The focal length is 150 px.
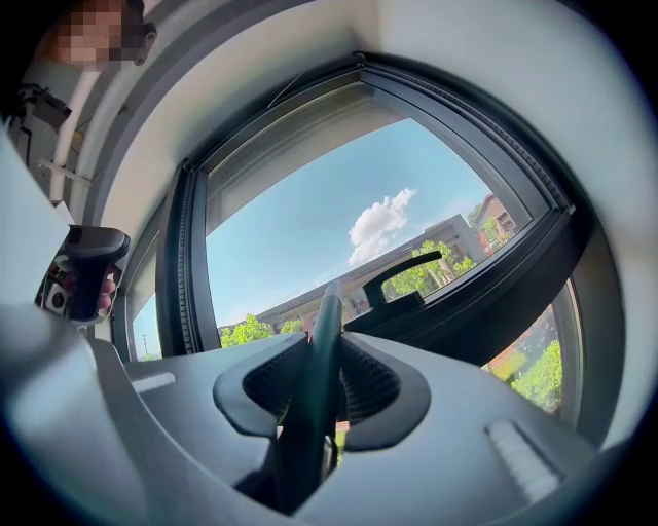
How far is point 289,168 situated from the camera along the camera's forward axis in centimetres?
49.2

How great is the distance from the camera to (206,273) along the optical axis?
1.208 feet

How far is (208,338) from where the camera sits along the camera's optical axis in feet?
0.950

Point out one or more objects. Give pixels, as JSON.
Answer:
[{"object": "window handle", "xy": [376, 291]}]

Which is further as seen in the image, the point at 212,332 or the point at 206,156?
the point at 206,156

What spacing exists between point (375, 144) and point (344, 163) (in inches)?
4.69

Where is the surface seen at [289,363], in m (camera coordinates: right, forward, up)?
(-0.021, 0.075, -0.058)

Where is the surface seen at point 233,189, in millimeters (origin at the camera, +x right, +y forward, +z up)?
(-386, 553, 285)

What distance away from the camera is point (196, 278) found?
1.096 feet

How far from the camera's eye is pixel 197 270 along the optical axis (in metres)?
0.347

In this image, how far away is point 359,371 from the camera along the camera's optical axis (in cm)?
7.7

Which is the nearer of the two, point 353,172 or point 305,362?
point 305,362

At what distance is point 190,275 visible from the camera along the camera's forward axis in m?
0.323

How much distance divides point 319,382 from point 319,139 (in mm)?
652

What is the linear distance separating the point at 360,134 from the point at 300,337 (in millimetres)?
594

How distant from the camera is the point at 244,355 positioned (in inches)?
2.37

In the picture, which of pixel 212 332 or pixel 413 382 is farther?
pixel 212 332

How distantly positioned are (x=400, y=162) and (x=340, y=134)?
247 millimetres
